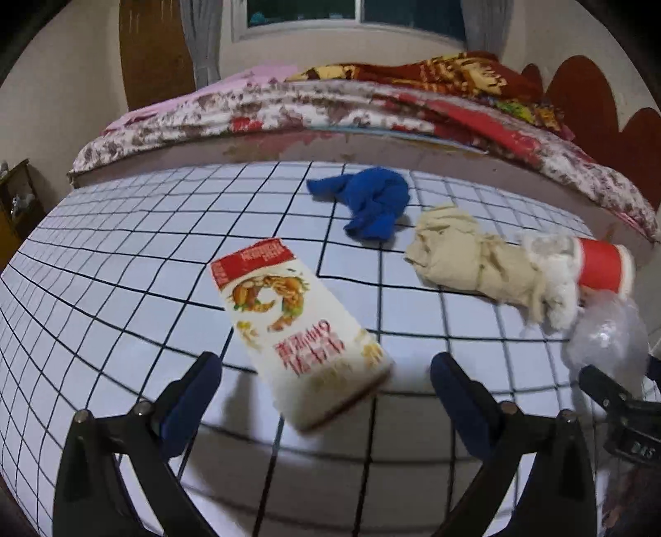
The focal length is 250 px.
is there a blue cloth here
yes
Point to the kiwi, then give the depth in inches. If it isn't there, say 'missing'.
missing
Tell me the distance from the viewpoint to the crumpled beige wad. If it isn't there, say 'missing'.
approx. 6 inches
